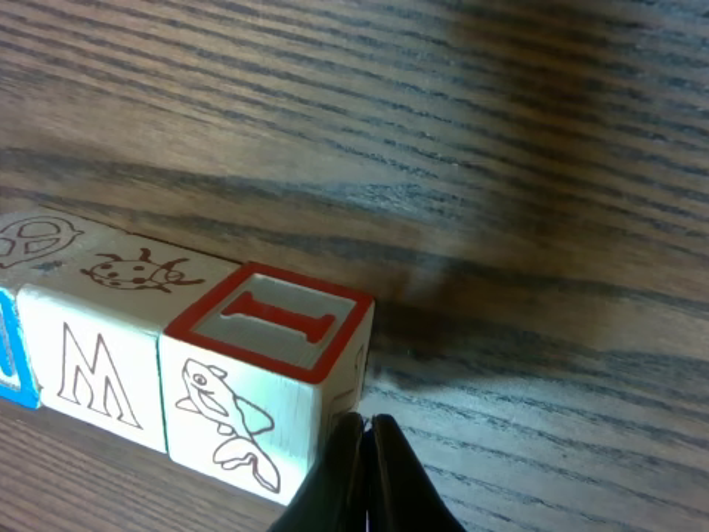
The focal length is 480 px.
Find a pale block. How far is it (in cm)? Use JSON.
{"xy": [262, 348], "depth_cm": 8.1}
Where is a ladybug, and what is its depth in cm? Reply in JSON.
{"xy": [121, 274], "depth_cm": 9.5}
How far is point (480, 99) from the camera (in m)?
0.077
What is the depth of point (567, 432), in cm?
9.8
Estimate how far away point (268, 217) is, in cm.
9.8
